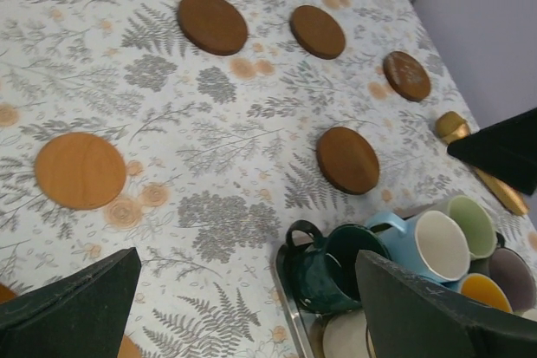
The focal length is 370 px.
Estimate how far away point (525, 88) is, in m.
0.701
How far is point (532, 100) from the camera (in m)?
0.697
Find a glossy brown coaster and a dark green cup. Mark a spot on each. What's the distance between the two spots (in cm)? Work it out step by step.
Glossy brown coaster: at (80, 164), depth ~ 39.8 cm
Dark green cup: at (324, 266), depth ~ 38.1 cm
Gap across the image ~ 28.0 cm
Depth gap = 39.8 - 38.1 = 1.7 cm
Total distance = sqrt(gap across the image**2 + depth gap**2) = sqrt(28.0**2 + 1.7**2) = 28.1 cm
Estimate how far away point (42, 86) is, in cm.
41.8
